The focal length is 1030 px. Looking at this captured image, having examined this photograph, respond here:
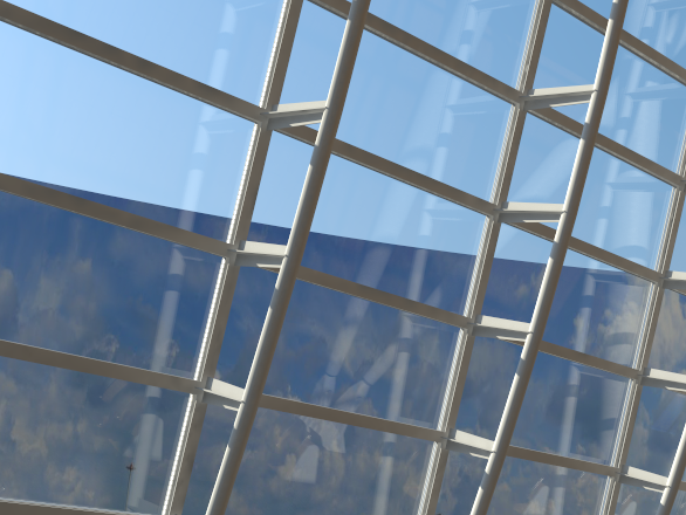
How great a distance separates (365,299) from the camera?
9146 millimetres

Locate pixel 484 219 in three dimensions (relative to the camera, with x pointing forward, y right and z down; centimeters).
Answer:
(996, 136, -36)

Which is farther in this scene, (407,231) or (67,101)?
(407,231)

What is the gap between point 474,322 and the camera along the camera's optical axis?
9845 mm

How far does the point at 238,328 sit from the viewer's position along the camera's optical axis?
27.6 ft

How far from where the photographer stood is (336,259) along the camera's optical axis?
353 inches

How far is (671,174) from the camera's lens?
11.5m

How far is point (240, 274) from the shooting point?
840 centimetres

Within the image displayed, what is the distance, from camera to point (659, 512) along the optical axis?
10686 mm

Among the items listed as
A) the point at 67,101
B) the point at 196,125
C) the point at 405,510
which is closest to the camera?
the point at 67,101

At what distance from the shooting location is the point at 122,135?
7.77 meters

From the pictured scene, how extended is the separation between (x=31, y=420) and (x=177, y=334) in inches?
51.1

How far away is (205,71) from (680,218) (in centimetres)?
618

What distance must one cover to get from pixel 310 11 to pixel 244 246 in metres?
2.05

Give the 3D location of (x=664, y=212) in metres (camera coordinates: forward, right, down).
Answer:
(11.60, 3.61, -0.50)

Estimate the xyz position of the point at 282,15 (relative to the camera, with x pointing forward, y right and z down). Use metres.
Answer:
(8.54, -0.48, -1.94)

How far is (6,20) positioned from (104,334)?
2.28 metres

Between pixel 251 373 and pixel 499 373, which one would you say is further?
pixel 499 373

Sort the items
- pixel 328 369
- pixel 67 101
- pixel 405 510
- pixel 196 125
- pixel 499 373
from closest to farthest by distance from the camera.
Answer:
pixel 67 101 < pixel 196 125 < pixel 328 369 < pixel 405 510 < pixel 499 373

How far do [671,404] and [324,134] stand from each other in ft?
20.9

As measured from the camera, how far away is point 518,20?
33.1ft

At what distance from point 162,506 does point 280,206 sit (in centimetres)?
261

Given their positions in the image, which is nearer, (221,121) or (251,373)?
(251,373)
